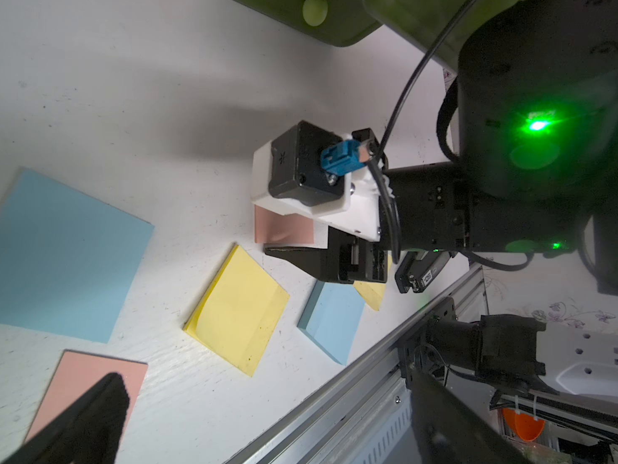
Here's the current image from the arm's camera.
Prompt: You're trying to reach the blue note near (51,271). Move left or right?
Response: For the blue note near (51,271), it's left.

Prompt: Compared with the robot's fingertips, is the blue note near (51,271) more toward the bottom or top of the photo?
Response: The blue note near (51,271) is closer to the top edge than the robot's fingertips.

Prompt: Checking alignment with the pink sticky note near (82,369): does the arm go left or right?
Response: The pink sticky note near (82,369)? left.

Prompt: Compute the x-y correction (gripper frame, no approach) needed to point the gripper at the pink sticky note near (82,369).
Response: The gripper should go 11.7cm to the left and 6.2cm down.

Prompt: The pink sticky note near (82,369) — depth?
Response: Roughly 17.1cm from the viewpoint.

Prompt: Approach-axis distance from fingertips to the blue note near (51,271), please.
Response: Estimated 7.3cm.

